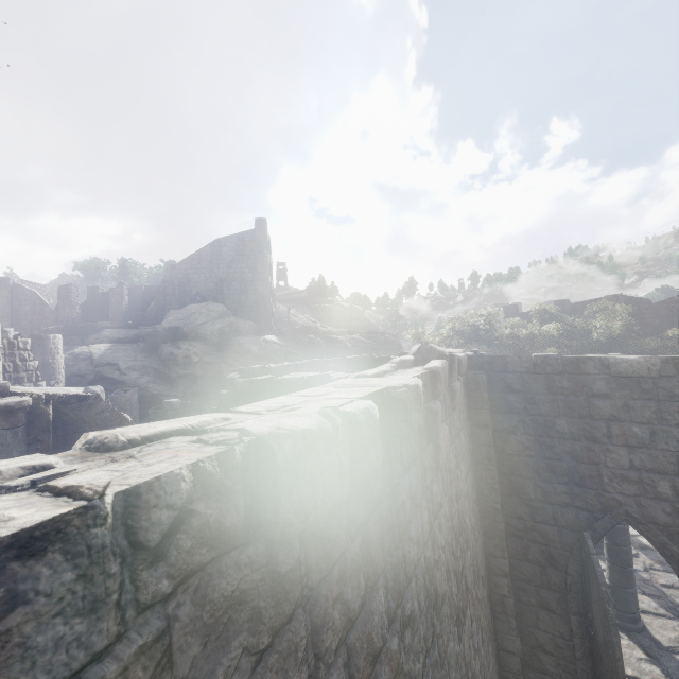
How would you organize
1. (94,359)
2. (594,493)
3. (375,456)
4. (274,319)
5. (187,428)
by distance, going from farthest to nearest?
(274,319)
(94,359)
(594,493)
(375,456)
(187,428)

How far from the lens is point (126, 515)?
2.58 ft

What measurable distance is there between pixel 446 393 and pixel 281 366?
12.9 meters

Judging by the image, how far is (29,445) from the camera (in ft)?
25.7

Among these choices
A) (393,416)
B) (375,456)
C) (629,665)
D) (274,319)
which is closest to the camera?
(375,456)

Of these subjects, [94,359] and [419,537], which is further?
[94,359]

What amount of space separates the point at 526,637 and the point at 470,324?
24202 millimetres

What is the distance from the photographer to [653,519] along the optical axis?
5.80 metres

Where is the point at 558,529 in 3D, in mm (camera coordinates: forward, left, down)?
(6461, -4169, 3624)

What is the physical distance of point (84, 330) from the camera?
103 feet

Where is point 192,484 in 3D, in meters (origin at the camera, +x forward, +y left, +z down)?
(0.95, 0.41, 0.41)

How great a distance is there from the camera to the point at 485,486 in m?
6.70

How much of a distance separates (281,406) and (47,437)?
935 centimetres

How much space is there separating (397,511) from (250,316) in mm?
35892

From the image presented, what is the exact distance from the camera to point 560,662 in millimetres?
6441

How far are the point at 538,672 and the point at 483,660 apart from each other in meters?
2.79

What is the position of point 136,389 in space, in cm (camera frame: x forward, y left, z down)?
(2316, 1386, 344)

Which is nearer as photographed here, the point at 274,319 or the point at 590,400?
the point at 590,400

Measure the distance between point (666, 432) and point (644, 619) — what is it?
6.66 metres

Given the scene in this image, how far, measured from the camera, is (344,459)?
1496 mm

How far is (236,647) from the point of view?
1060 millimetres

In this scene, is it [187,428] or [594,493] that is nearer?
[187,428]

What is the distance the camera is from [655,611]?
29.1ft
